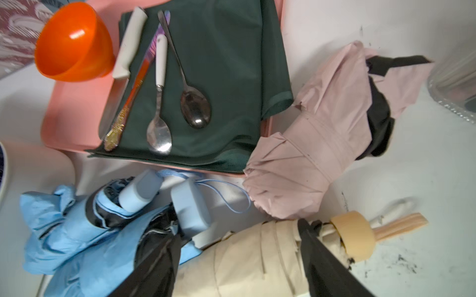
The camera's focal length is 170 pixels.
**Should the hand be moved left or right to match up with the pink umbrella @ [309, 154]?**
Hmm, right.

**The beige umbrella @ [245, 257] sideways from the fingers: how far?**
Just about 0.4 centimetres right.

**What's the approach-axis offset to the beige umbrella @ [245, 257] from the fingertips?**
2.0 centimetres forward.

**If the end effector travels 10 centimetres straight along where it's pointed, does it stop short of the pink umbrella @ [309, 154]? Answer yes or no.**
No

